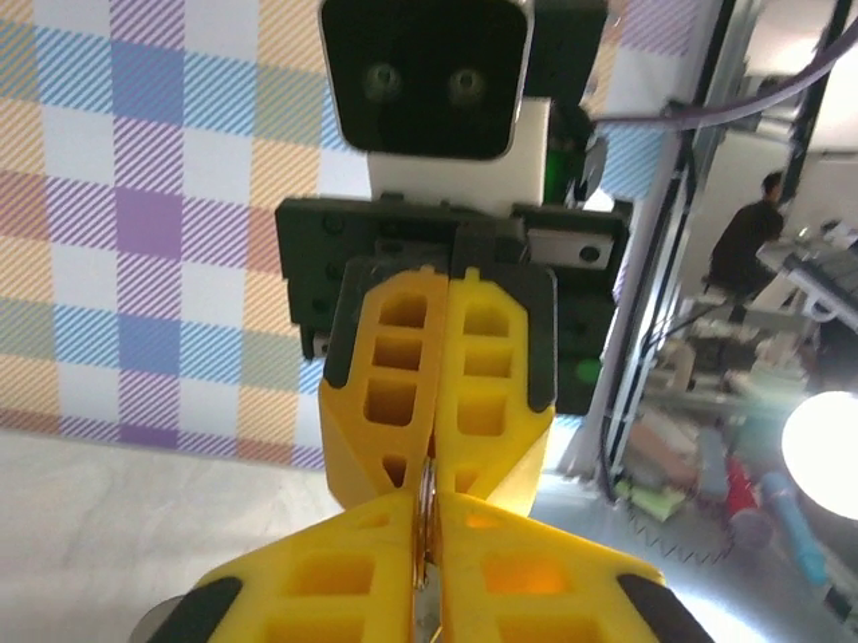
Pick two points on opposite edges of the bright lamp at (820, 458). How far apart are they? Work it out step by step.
Actual size ≈ 12.2 cm
Edges: (820, 394), (820, 505)
Size in pixels = 505 - 394 = 111 px
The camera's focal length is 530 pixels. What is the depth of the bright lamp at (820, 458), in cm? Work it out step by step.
Distance from the camera = focal length * actual size / size in pixels = 530 * 12.2 / 111 = 58.3 cm
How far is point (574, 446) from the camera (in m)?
0.813
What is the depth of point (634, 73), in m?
0.654
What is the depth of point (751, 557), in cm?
68.3
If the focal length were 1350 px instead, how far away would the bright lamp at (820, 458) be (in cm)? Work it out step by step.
Distance from the camera = focal length * actual size / size in pixels = 1350 * 12.2 / 111 = 148.4 cm
